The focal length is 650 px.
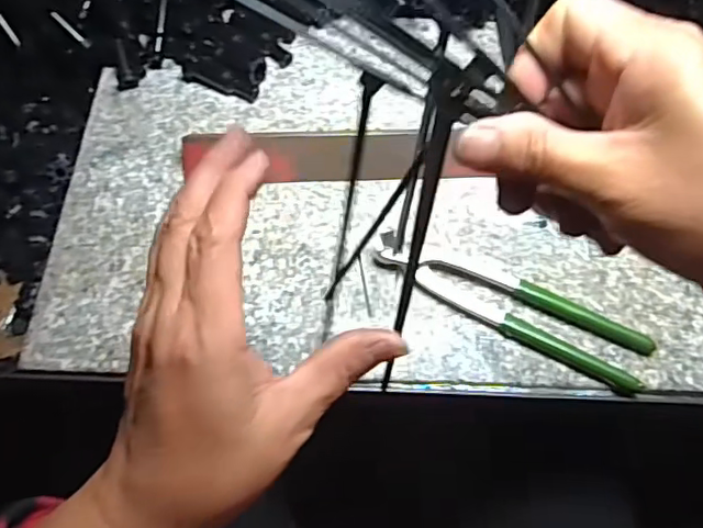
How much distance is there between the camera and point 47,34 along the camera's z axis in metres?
0.547

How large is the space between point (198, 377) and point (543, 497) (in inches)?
21.28

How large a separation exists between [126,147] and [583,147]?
40.9 cm

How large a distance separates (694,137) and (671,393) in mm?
301

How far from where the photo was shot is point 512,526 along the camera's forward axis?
65.8 cm

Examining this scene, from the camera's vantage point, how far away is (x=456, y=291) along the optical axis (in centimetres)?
46.2

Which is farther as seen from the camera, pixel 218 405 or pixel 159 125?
pixel 159 125

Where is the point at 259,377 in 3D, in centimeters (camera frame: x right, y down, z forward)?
(-3.5, 4.3, 24.5)

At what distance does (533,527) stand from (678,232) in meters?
0.544

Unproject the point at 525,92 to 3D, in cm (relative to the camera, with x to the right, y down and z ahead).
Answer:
(6.0, -5.9, 22.5)

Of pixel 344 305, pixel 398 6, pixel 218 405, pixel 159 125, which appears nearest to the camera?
pixel 218 405

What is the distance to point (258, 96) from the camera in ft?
1.794

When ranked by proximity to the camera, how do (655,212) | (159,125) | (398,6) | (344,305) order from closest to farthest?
(655,212), (344,305), (159,125), (398,6)

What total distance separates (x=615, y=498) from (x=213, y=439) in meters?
0.534

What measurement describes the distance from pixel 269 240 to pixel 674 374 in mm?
297

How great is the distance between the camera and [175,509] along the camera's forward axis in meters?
0.233

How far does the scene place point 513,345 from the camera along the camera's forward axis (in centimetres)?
44.5

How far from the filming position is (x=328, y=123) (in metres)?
0.540

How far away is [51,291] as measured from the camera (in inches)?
17.91

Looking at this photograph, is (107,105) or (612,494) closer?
(107,105)

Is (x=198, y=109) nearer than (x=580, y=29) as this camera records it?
No

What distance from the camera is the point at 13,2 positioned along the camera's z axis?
54.5 centimetres

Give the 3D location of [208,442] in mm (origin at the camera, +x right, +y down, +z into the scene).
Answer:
(-50, 63, 227)
